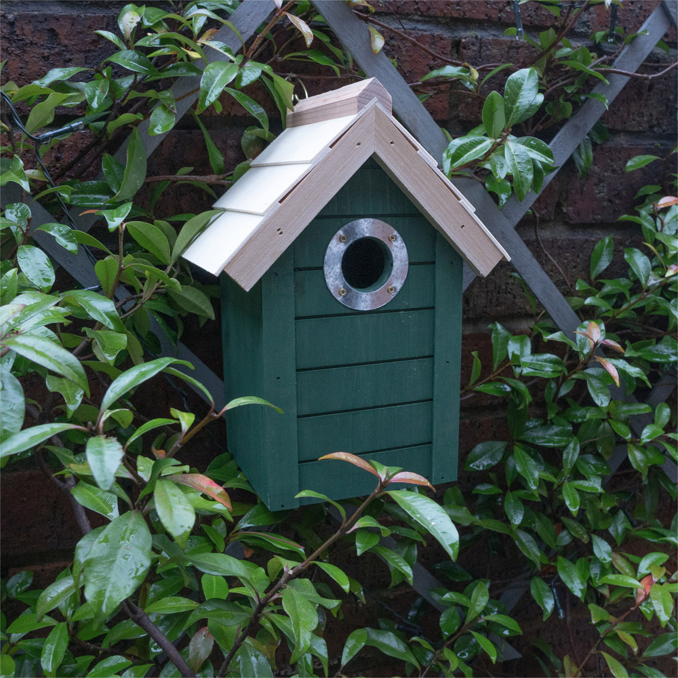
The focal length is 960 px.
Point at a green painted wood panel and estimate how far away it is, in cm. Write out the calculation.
Location: (264, 380)
Edges: (270, 508), (272, 266)
Apparent size = sqrt((272 - 270)^2 + (508 - 266)^2) = 242 px
Real size: about 16.1 cm
Depth = focal length * real size / apparent size = 960 * 16.1 / 242 = 63.9 cm
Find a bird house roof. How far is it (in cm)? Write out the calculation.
Location: (321, 175)
Edges: (215, 205), (435, 167)
Apparent size = sqrt((435 - 215)^2 + (205 - 167)^2) = 223 px
Real size: about 14.3 cm
Depth = focal length * real size / apparent size = 960 * 14.3 / 223 = 61.6 cm
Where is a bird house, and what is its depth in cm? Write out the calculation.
Location: (343, 300)
Edges: (336, 496), (350, 86)
Apparent size = sqrt((350 - 336)^2 + (496 - 86)^2) = 410 px
Real size: about 27.5 cm
Depth = focal length * real size / apparent size = 960 * 27.5 / 410 = 64.4 cm
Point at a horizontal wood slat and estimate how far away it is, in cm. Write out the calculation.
Location: (332, 224)
Edges: (294, 242), (435, 232)
Apparent size = sqrt((435 - 294)^2 + (242 - 232)^2) = 141 px
Real size: about 9.3 cm
Depth = focal length * real size / apparent size = 960 * 9.3 / 141 = 63.3 cm
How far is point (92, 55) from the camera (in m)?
0.714
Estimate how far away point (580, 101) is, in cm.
83.9
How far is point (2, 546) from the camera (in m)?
0.745
